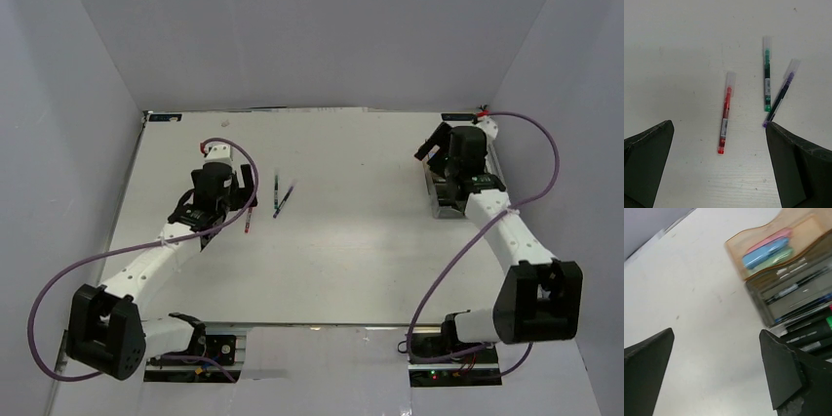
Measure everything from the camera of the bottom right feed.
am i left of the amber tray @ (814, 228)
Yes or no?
Yes.
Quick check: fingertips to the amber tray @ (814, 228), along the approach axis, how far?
218 mm.
